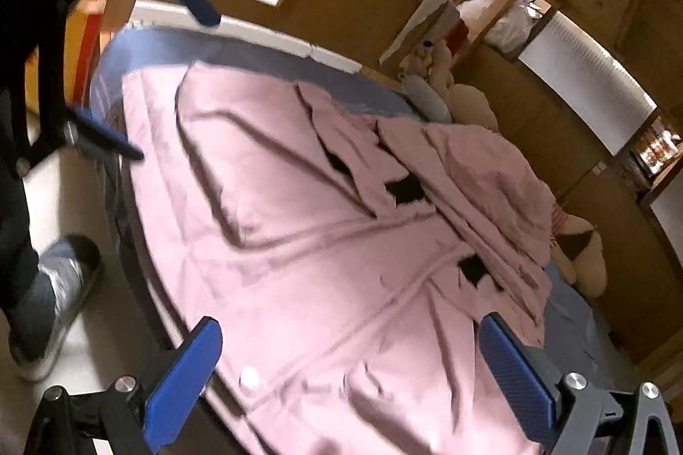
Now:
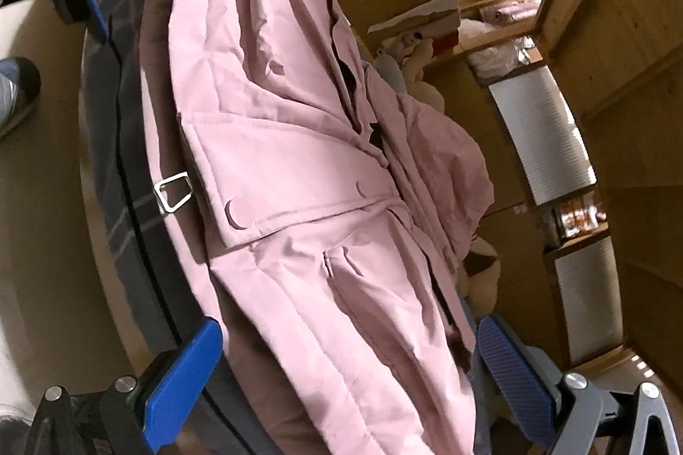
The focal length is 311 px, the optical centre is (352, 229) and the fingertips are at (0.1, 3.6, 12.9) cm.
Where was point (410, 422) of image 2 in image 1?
out of view
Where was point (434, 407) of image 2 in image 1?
out of view
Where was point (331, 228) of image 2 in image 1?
[349, 348]
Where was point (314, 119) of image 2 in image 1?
[313, 244]
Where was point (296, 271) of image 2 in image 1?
[315, 402]
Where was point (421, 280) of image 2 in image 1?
[452, 360]
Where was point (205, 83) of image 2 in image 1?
[194, 280]
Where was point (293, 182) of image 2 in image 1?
[298, 325]
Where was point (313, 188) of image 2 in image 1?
[322, 318]
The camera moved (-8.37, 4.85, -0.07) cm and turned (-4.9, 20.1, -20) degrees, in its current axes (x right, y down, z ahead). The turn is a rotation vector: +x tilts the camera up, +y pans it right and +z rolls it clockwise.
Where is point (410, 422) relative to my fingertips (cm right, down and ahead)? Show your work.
Match in image 1: out of view, so can't triangulate
Depth ≈ 14.0 cm
Right of the camera ≈ 3.1 cm
Down from the camera ≈ 10.2 cm
From the fingertips = (right, down, depth) − fingertips = (3.1, 10.2, 14.0) − (0.1, 3.6, 12.9) = (3.0, 6.6, 1.1) cm
Would closing now pinch that exact spot? no
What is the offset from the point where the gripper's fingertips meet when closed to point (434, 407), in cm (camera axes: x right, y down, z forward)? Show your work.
Match in image 1: out of view, so can't triangulate
Depth ≈ 15.6 cm
Right of the camera ≈ 4.8 cm
Down from the camera ≈ 10.5 cm
From the fingertips = (right, down, depth) − fingertips = (4.8, 10.5, 15.6) − (0.1, 3.6, 12.9) = (4.7, 6.9, 2.7) cm
Would closing now pinch that exact spot? no
